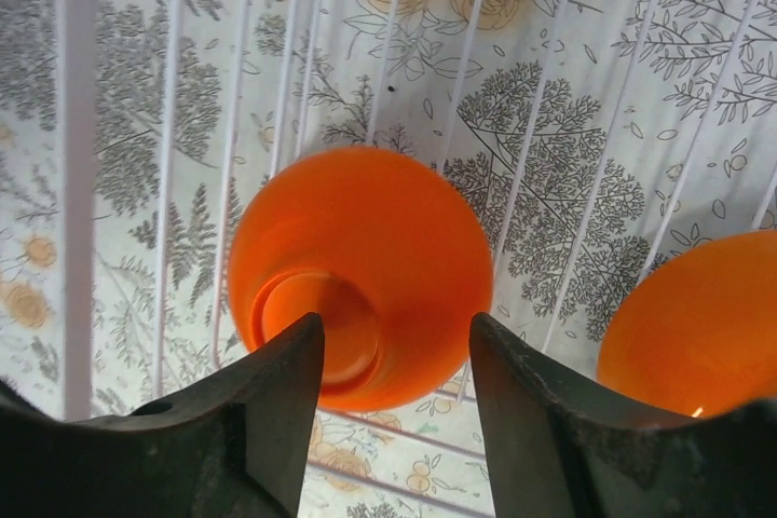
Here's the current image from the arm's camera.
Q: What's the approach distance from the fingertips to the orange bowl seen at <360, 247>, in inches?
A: Approx. 0.7 in.
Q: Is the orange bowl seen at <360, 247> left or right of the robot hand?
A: Left, that's it.
